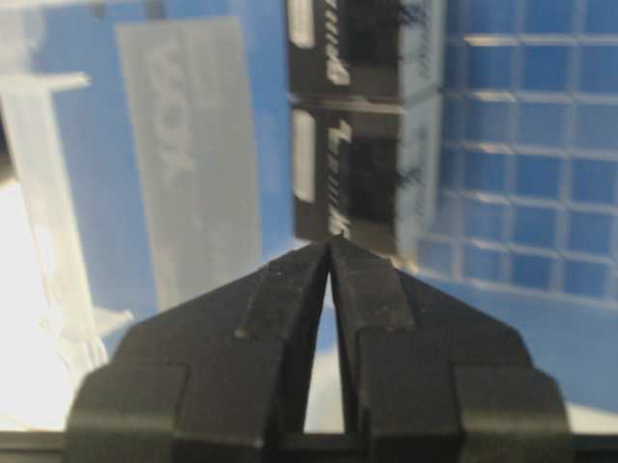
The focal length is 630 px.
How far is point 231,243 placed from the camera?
9.53 inches

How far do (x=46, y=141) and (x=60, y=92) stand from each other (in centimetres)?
1.4

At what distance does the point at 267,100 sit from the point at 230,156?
1.35 inches

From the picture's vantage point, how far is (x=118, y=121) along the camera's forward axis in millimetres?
186

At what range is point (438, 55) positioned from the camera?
25.9cm

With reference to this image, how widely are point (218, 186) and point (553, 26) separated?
0.473ft

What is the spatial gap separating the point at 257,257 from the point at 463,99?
111mm

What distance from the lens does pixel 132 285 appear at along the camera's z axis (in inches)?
7.85

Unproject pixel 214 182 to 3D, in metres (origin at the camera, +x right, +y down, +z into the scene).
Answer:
(-0.033, -0.021, 0.227)

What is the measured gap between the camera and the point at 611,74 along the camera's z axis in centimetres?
24.1

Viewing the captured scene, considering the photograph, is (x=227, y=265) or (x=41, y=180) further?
(x=227, y=265)

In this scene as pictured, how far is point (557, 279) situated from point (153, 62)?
0.20 m

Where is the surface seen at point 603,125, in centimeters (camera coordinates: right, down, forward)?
(11.8, -4.5, 24.9)

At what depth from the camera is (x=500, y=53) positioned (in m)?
0.26

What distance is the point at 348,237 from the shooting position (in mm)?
260

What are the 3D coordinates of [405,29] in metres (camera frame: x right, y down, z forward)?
(0.036, -0.075, 0.224)

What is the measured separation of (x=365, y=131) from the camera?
0.791ft

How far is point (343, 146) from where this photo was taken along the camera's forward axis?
24.7cm

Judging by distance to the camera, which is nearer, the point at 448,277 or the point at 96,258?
the point at 96,258

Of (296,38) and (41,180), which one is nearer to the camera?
(41,180)

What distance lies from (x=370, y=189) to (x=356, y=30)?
6.0 centimetres
